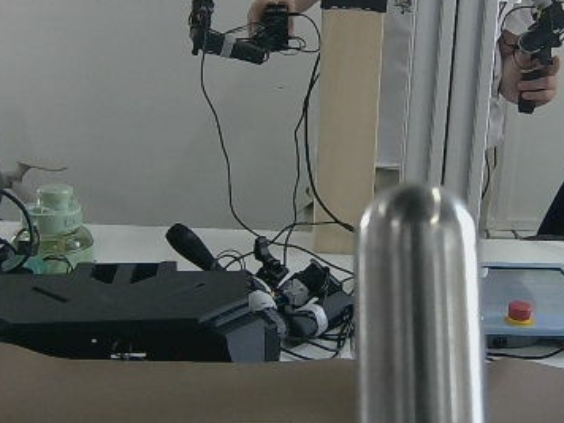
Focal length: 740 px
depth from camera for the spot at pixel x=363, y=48 Estimated at 1.127 meters.
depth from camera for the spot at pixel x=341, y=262 Estimated at 1.186 meters.
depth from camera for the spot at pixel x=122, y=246 Estimated at 1.236 meters.
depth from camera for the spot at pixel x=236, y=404 Estimated at 0.571 meters.
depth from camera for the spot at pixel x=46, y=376 Estimated at 0.612 meters.
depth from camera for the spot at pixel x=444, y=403 Estimated at 0.098 meters.
